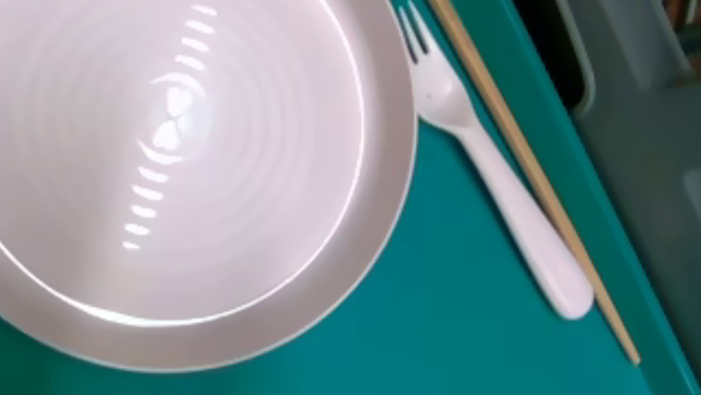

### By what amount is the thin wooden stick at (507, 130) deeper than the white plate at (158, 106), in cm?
about 5.2 centimeters

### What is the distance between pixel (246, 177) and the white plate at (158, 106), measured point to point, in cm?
about 4.2 centimeters

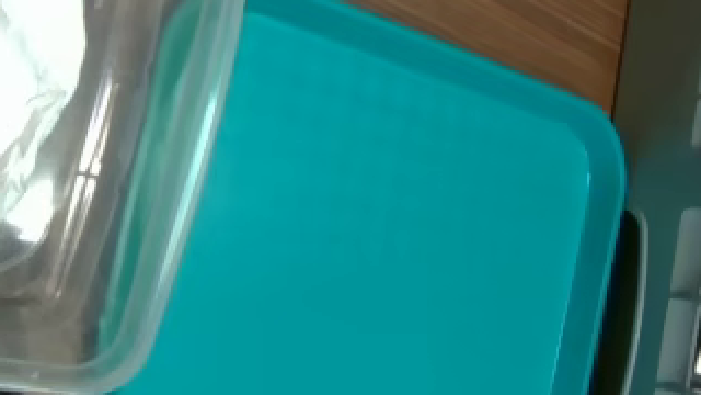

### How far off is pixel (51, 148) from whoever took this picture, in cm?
about 28.0 centimeters

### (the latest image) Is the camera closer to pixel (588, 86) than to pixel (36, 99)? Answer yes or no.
no

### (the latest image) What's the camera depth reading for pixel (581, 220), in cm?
about 45.6 centimeters

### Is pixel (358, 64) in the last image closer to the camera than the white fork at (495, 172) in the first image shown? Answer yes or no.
no

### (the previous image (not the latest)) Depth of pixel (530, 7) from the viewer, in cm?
about 31.1 centimeters

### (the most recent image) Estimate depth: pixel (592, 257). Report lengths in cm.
about 45.2 centimeters

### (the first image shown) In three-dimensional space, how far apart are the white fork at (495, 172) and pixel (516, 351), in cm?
about 8.2 centimeters

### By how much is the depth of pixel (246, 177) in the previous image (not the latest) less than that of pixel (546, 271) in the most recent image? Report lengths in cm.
16.5 centimeters

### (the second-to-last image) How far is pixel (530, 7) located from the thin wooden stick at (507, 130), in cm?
about 5.2 centimeters

